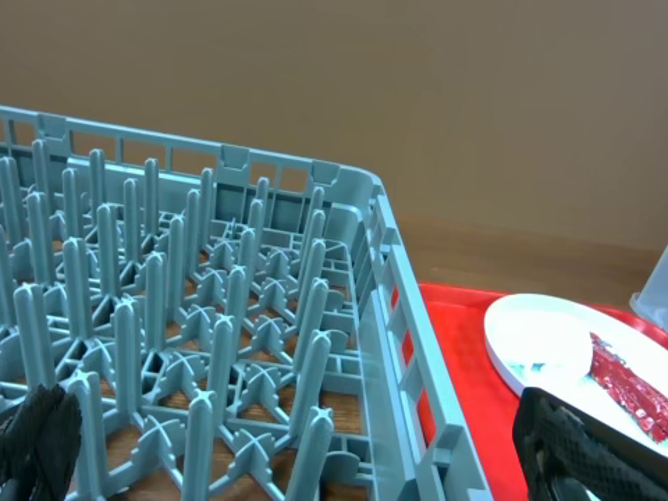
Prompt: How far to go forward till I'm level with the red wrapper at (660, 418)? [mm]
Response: 178 mm more.

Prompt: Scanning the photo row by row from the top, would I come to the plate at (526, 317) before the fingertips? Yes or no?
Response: Yes.

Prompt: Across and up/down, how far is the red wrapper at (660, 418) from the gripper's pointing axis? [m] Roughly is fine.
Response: Shift 0.27 m right and 0.19 m down.

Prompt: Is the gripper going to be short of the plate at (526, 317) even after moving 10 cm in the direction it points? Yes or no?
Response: yes

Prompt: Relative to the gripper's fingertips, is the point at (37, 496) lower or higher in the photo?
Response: In the photo, the point at (37, 496) appears lower than the gripper's fingertips.

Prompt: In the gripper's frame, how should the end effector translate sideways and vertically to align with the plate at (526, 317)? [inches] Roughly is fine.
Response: Move 9 in right and 7 in down.

